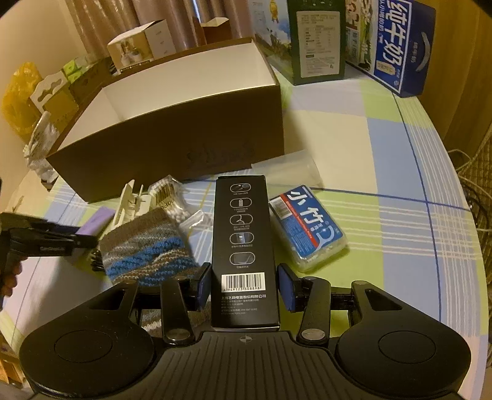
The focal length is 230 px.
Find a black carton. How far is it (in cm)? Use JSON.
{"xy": [244, 243], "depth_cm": 13.5}
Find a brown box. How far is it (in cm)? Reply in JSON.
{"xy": [172, 145], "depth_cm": 26.4}
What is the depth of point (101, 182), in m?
0.300
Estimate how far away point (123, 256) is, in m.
0.211
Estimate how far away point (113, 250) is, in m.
0.213
